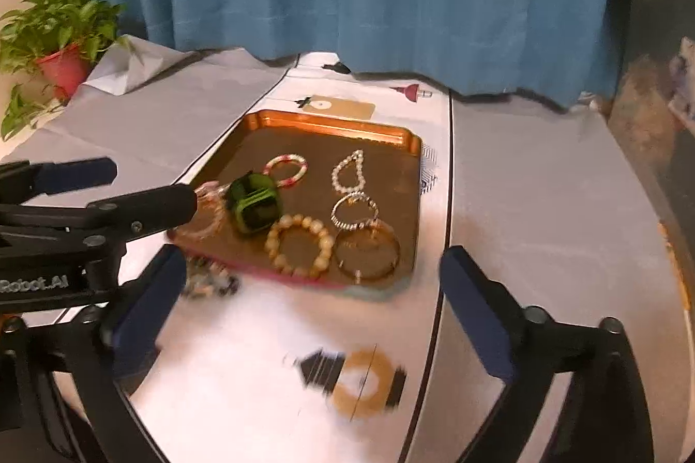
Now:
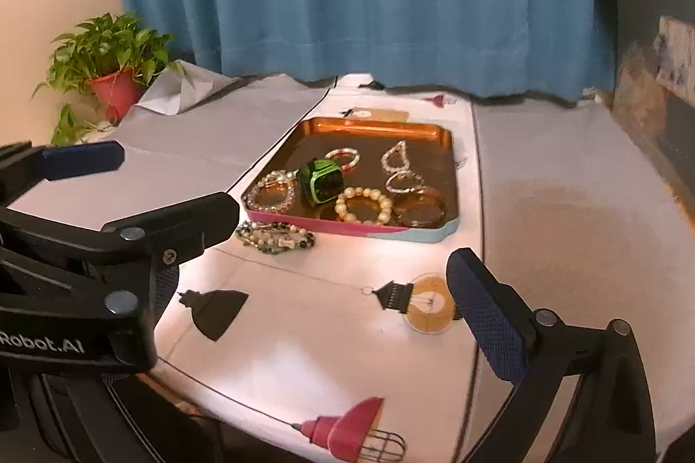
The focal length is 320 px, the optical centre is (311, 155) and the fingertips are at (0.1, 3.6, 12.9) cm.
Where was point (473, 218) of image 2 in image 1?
[431, 268]
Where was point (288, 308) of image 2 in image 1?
[200, 374]
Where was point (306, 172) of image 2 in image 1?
[237, 193]
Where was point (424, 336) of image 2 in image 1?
[349, 422]
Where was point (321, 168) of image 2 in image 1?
[252, 193]
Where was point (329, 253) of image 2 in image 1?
[252, 305]
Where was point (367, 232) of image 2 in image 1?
[298, 283]
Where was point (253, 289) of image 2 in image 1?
[166, 343]
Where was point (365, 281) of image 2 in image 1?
[290, 346]
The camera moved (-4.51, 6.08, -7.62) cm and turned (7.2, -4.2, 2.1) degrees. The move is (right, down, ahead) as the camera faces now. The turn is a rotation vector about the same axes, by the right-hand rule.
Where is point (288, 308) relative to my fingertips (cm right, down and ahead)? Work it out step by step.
Match in image 1: (200, 374)
Lens distortion: too large to triangulate
Estimated depth ≈ 25.4 cm
Right of the camera ≈ -2.0 cm
Down from the camera ≈ 13.2 cm
Offset = (right, down, depth) - fingertips = (-2.0, 13.2, 25.4) - (0.1, 3.6, 12.9) = (-2.1, 9.6, 12.5) cm
Between the fingers? no
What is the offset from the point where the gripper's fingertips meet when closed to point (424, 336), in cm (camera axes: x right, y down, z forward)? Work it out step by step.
Match in image 1: (349, 422)
Lens distortion: too large to triangulate
Estimated depth ≈ 21.0 cm
Right of the camera ≈ 8.9 cm
Down from the camera ≈ 14.1 cm
Offset = (right, down, depth) - fingertips = (8.9, 14.1, 21.0) - (0.1, 3.6, 12.9) = (8.8, 10.5, 8.1) cm
Between the fingers? no
